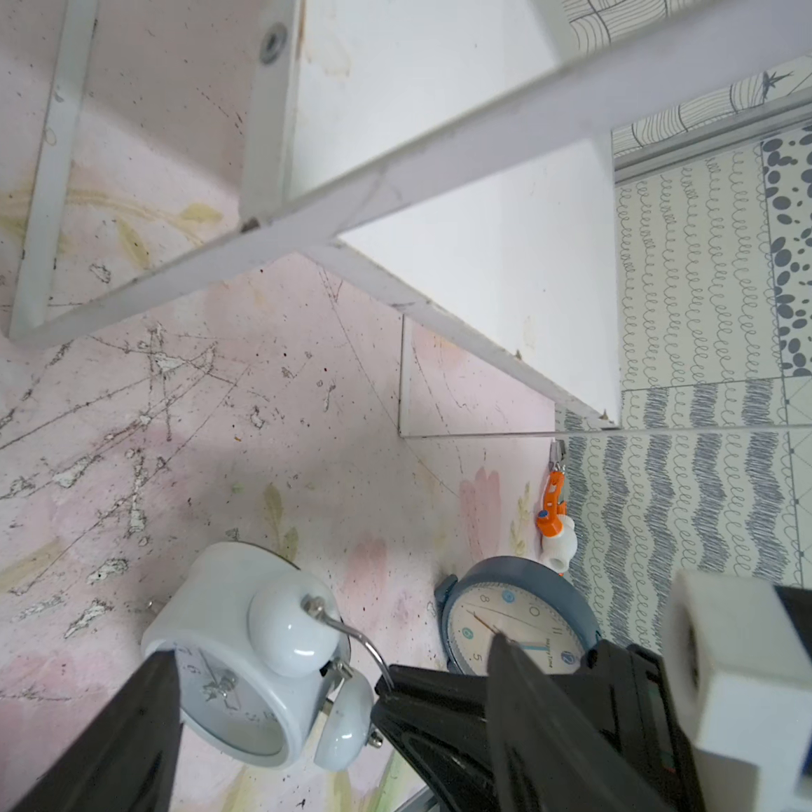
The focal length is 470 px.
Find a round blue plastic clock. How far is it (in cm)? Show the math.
Location: (511, 597)
Edge pixels: (439, 616), (592, 613)
Apparent span = sqrt((592 - 439)^2 + (616 - 613)^2) = 153 px
True span ≈ 12.1 cm
Depth = focal length * true span / apparent span = 470 * 12.1 / 153 = 37.2 cm
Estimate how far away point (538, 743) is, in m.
0.077
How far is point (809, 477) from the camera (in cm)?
57.8
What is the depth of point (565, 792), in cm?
6.9
